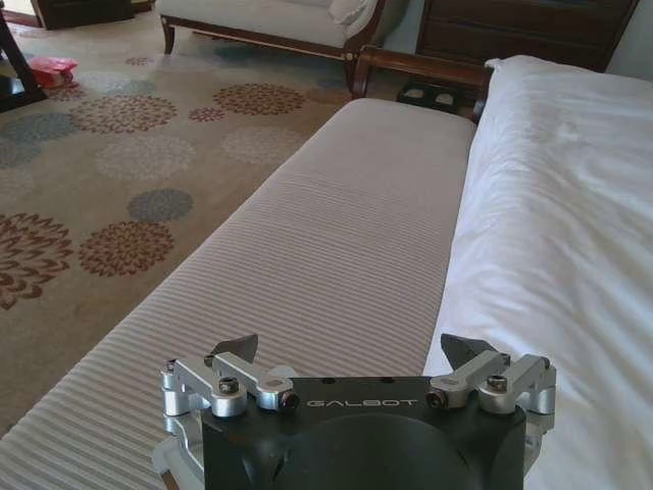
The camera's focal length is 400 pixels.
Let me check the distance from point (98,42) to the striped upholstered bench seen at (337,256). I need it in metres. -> 3.576 meters
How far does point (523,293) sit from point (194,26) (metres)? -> 3.250 meters
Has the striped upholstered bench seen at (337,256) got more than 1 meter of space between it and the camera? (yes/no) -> no
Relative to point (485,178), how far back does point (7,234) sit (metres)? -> 0.573 meters
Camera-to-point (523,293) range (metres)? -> 0.467 meters
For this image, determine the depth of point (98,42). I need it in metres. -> 3.250 meters
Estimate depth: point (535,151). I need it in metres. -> 0.784 meters
